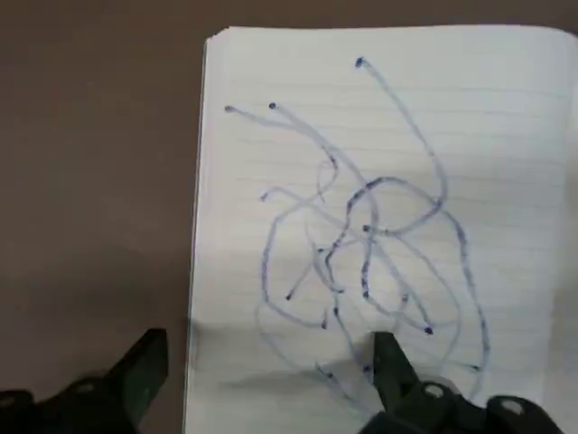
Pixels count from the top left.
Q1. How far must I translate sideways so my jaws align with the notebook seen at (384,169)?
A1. Right: 2 inches

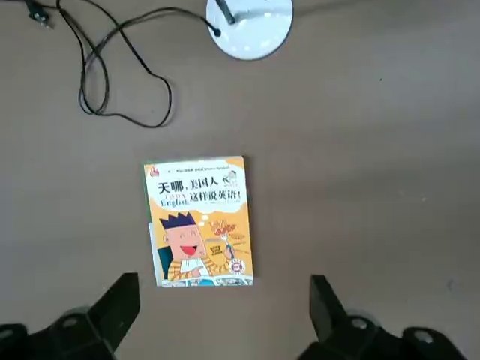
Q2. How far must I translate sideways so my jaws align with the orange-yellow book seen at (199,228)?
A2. Left: 3 inches

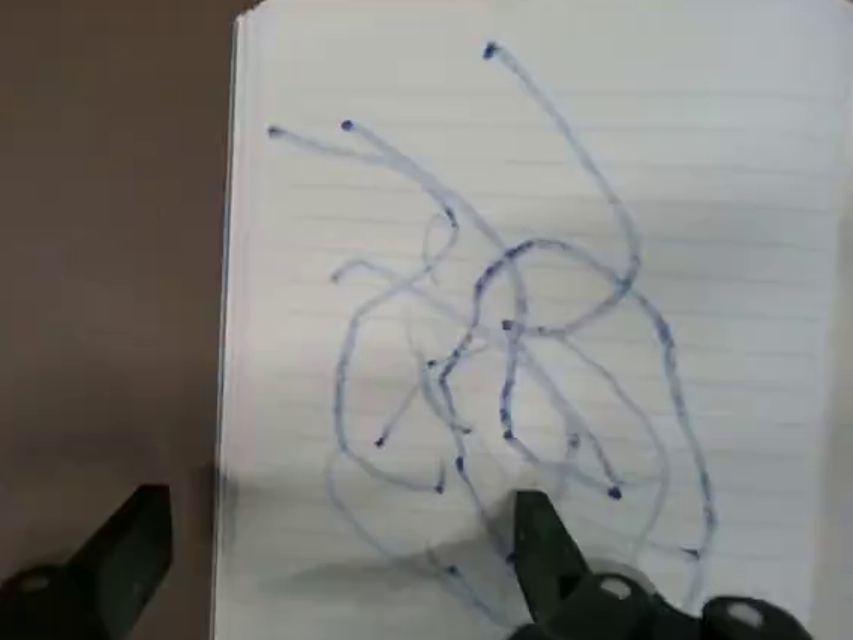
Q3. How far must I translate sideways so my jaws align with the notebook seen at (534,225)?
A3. Right: 2 inches

